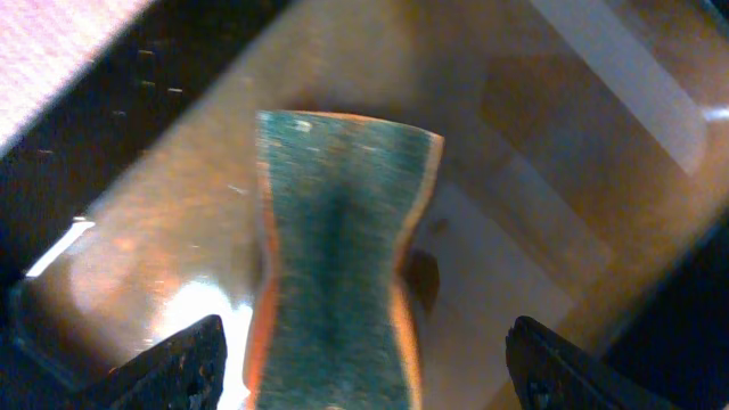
Q1. what is distance of the point at (596, 181) to the camera
A1. 5.5 in

Q2. distance from the green sponge at (336, 262) to the point at (707, 67)?
A2. 6.4 in

Q3. Which one's nearer, the point at (220, 170) or the green sponge at (336, 262)?
A3. The green sponge at (336, 262)

Q4. Depth to the point at (350, 96), please.
A4. 5.1 in

Q5. Estimate depth: the point at (24, 194).
A5. 3.8 in

Q6. Checking: how far is the point at (238, 48) from my camera right now?
A6. 4.8 in

